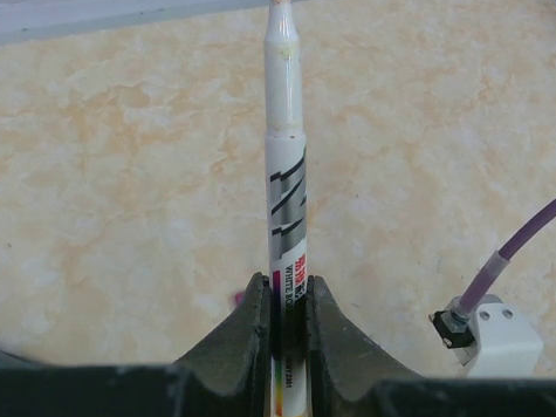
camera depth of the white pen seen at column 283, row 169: 10.9cm
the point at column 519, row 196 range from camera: 51.6cm
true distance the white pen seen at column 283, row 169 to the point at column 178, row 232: 30.4cm
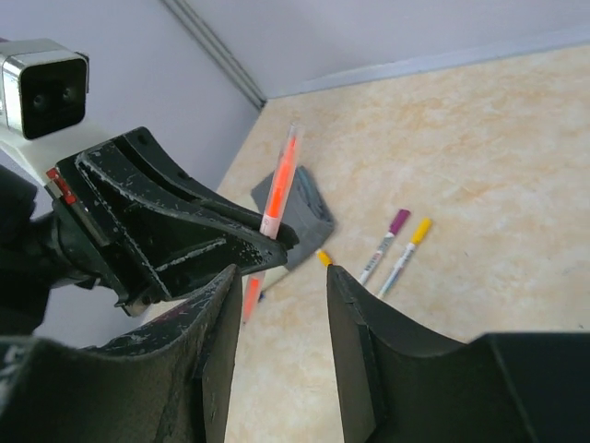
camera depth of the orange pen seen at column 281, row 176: 18.0cm
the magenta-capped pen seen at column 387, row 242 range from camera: 50.4cm
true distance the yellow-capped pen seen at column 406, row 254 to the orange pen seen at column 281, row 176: 34.0cm
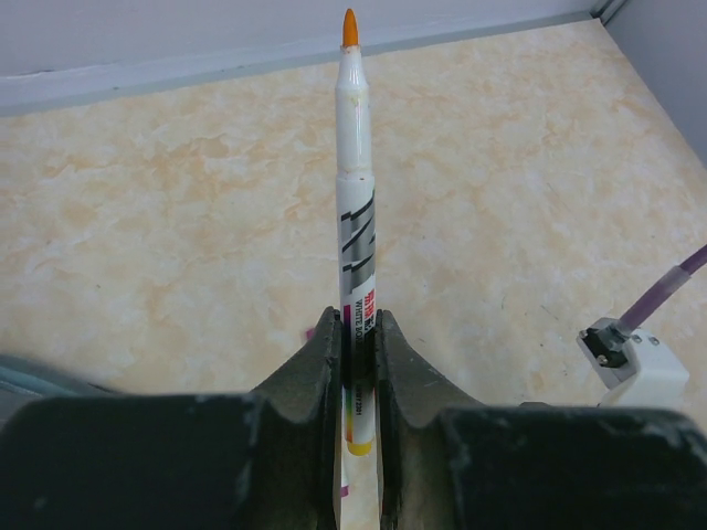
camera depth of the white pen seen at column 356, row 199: 10.7cm
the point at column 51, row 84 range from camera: 41.3cm
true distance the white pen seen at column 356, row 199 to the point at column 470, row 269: 37.2cm
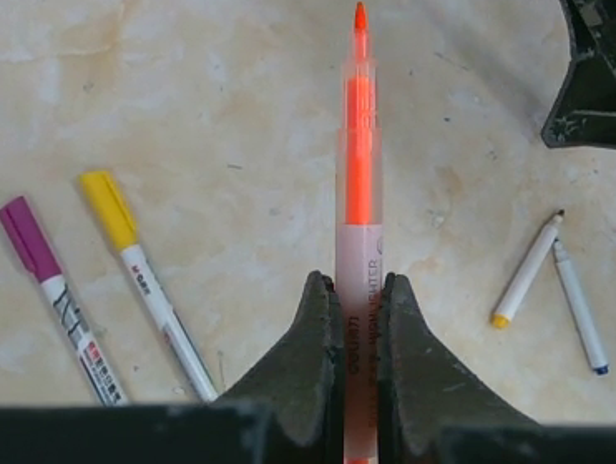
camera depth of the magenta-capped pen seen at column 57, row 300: 30.5cm
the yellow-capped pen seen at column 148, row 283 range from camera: 31.6cm
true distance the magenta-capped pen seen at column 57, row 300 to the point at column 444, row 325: 19.9cm
